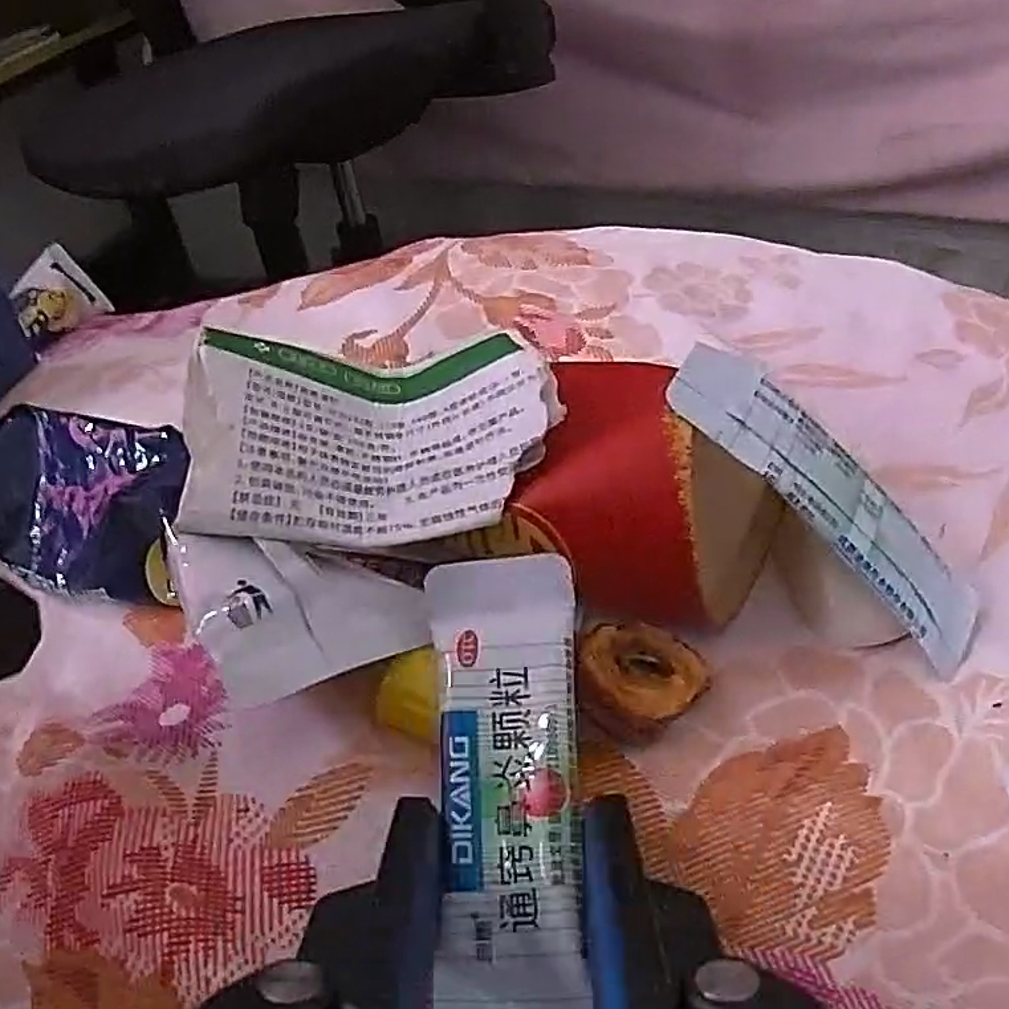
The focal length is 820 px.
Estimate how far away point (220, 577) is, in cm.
12.4
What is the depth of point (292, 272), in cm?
122.9
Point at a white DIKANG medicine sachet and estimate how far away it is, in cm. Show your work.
Location: (507, 790)
Endpoints: (446, 828), (578, 822)
Span in pixels = √((578 − 446)² + (828 − 822)²) = 132 px
Actual span ≈ 1.8 cm
Depth = focal length × actual span ÷ span in pixels = 820 × 1.8 ÷ 132 = 11.2 cm
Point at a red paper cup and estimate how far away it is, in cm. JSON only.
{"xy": [626, 499], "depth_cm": 13.5}
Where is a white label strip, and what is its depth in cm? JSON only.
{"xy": [838, 499], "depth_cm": 13.6}
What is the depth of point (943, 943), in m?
0.10
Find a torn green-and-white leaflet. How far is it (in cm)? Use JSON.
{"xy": [361, 432], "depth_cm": 15.0}
